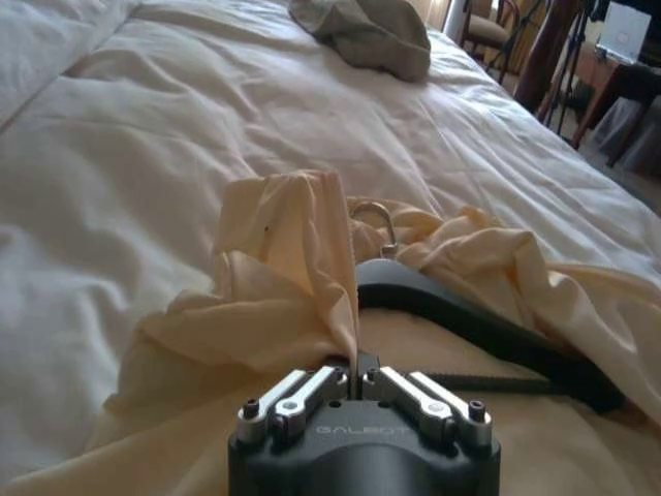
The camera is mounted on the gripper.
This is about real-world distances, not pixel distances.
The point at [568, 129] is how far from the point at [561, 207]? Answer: My estimate is 3.338 meters.
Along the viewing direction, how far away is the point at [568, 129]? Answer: The depth is 3.214 meters.
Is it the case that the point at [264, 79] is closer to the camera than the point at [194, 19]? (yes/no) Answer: Yes
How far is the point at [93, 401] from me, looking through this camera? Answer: Somewhere near 0.224 meters.
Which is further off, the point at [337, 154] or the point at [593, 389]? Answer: It would be the point at [337, 154].
